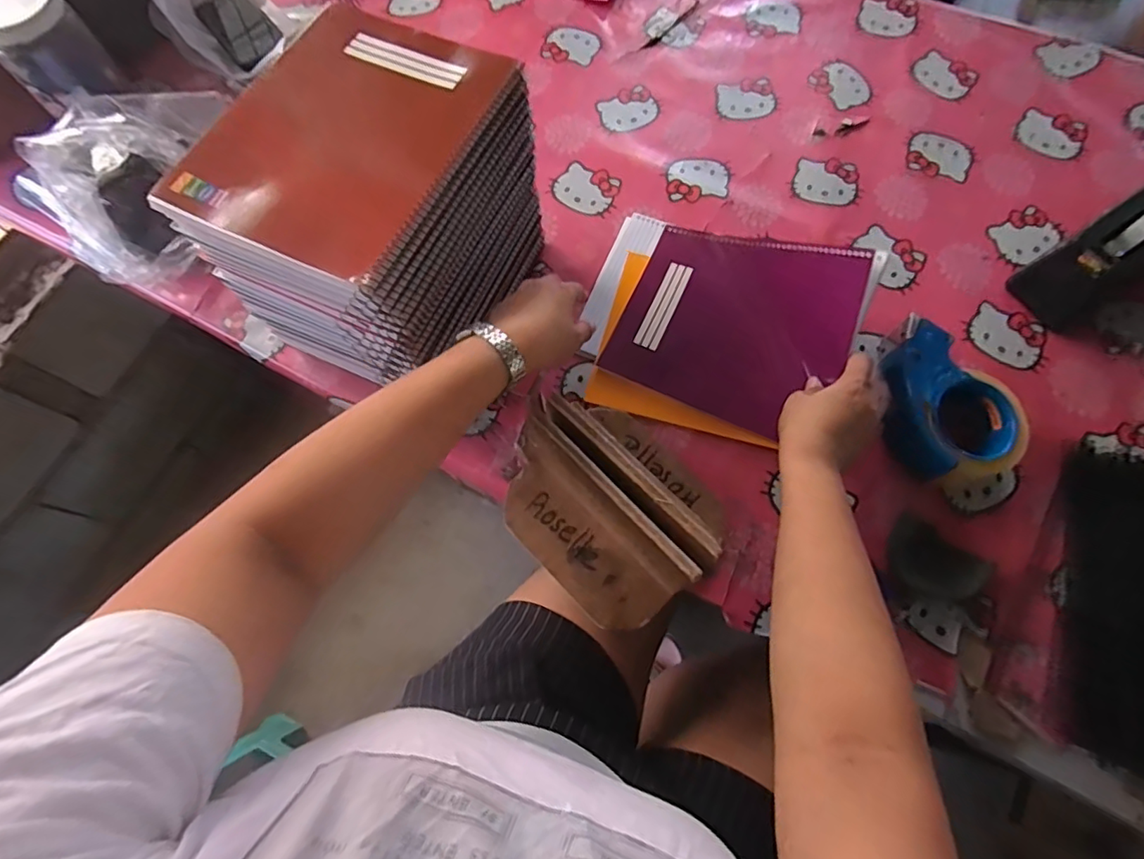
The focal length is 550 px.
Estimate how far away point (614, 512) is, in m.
0.44
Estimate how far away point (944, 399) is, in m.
0.53
